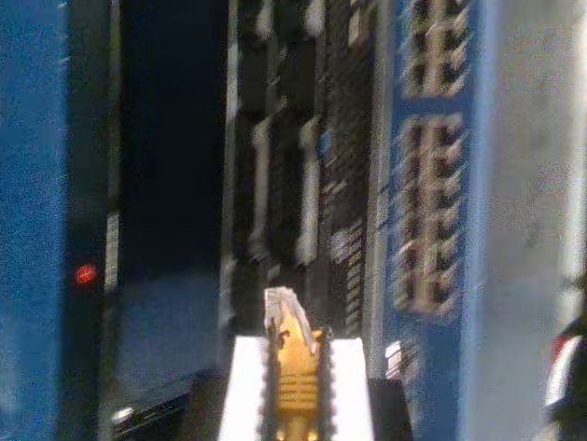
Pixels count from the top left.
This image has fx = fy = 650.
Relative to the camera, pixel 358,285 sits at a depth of 31.2 centimeters.
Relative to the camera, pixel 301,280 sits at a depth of 32.6 centimeters.
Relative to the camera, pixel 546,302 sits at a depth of 46.1 centimeters.
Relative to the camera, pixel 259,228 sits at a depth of 33.7 centimeters.
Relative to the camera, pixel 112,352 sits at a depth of 42.0 centimeters.
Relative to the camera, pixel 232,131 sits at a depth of 34.2 centimeters.
